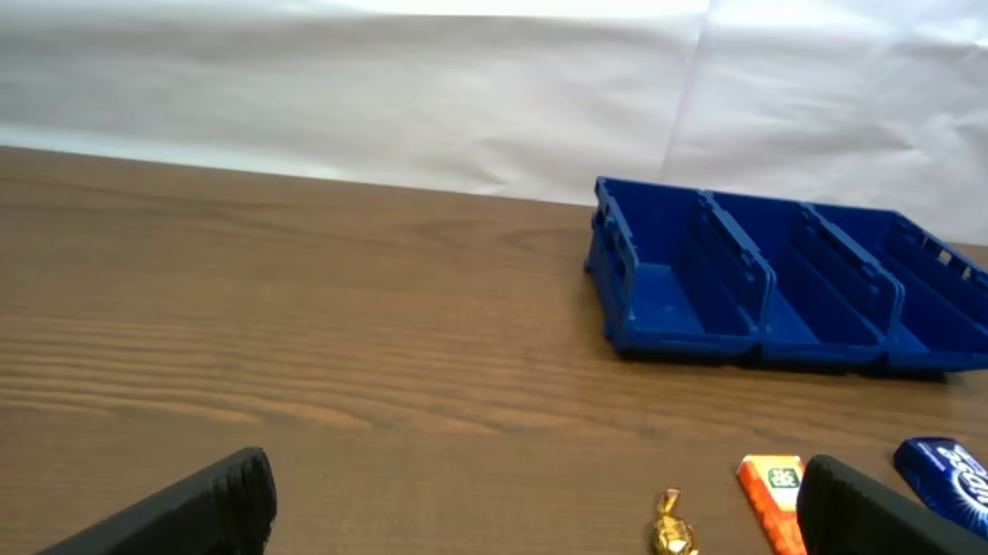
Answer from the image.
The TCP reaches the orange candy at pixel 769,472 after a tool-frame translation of 5.1 in to the right, 6.2 in down and 6.6 in forward.
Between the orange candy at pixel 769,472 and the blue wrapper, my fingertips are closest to the orange candy.
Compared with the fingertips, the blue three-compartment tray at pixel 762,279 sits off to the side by 5.7 in to the right.
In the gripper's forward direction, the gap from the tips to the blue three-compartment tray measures 10.7 in.
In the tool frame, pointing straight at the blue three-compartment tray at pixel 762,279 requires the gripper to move down.
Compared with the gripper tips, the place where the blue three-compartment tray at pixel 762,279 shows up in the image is higher.
